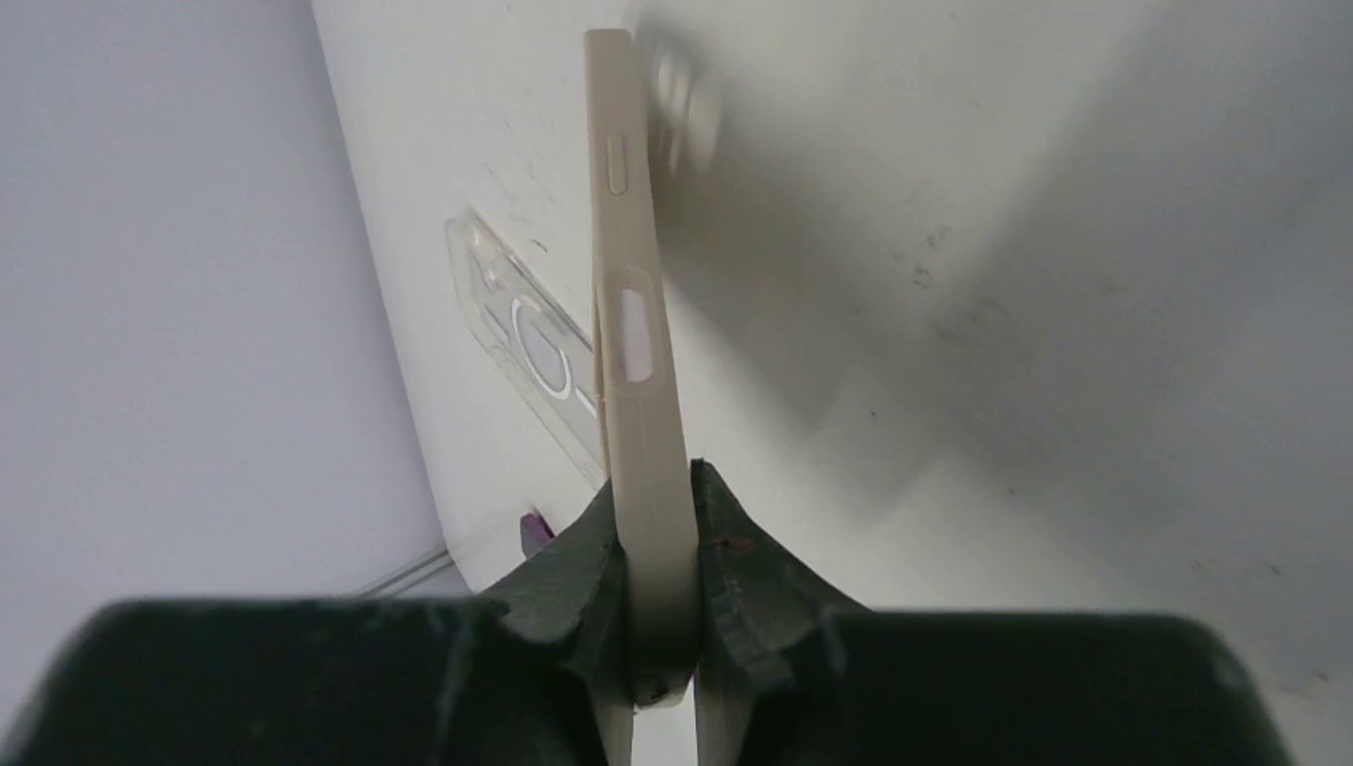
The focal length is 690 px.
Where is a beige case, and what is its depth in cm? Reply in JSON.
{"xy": [635, 375], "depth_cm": 11.0}
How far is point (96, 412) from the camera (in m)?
0.547
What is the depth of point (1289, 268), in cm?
9.1
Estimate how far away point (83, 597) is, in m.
0.678
